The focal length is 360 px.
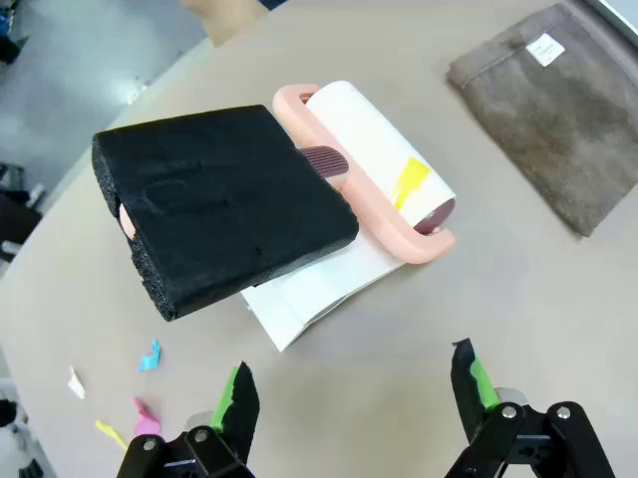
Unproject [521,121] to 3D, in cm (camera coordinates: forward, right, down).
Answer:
(22.7, 14.8, -9.0)

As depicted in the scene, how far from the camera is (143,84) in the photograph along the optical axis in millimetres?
1479

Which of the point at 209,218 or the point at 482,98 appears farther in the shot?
the point at 482,98

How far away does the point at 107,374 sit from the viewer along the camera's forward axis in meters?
0.266

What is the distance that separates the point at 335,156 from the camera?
18.6 centimetres

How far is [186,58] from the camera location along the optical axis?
1.424m

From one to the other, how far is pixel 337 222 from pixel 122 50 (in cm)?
173.6

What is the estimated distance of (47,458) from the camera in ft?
0.879

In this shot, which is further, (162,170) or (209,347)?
(209,347)

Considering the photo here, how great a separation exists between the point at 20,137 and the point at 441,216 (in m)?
2.104

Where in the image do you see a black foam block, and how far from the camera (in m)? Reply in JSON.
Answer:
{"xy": [224, 204], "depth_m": 0.129}

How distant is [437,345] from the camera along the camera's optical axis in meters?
0.224

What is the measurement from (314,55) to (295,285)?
8.52 inches

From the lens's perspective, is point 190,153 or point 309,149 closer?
point 190,153

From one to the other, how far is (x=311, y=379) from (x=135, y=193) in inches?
6.84

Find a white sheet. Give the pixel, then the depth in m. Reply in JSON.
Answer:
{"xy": [319, 289], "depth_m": 0.152}

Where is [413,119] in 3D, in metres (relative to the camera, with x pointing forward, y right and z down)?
(0.253, 0.070, -0.093)

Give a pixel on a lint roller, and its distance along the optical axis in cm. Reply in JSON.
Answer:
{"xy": [369, 160], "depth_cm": 19.2}

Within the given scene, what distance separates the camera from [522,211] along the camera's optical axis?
227 millimetres

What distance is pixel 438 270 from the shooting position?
0.763 ft
